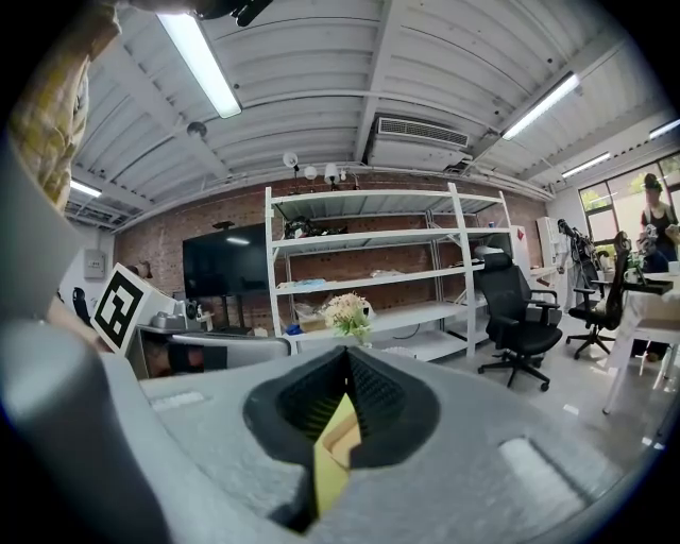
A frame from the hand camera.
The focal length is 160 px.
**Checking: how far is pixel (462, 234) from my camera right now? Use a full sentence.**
Seen from the camera, pixel (462, 234) lies at a depth of 1.588 meters.

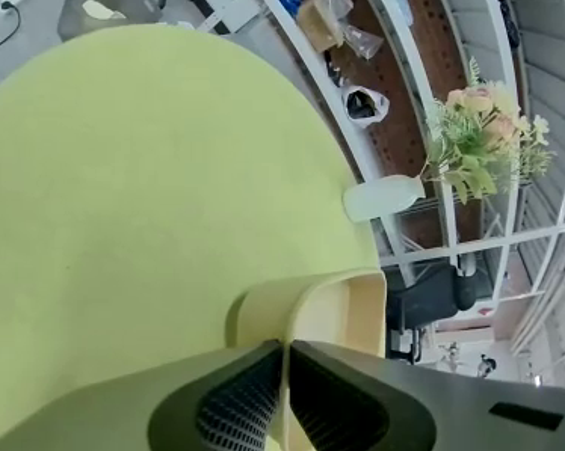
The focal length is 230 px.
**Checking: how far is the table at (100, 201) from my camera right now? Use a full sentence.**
Seen from the camera, the table at (100, 201) lies at a depth of 0.105 meters.

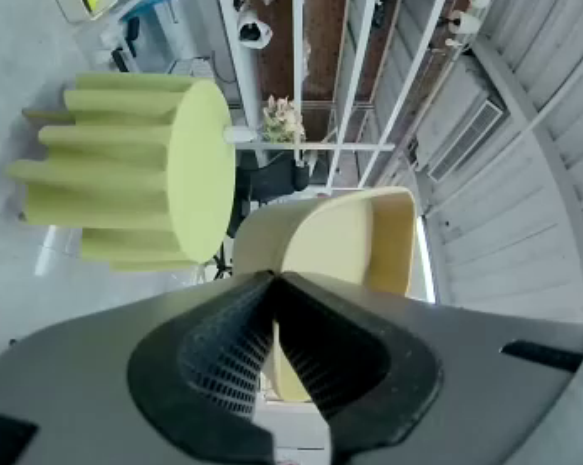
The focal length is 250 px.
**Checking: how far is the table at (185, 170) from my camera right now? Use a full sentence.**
Seen from the camera, the table at (185, 170) lies at a depth of 0.658 meters.

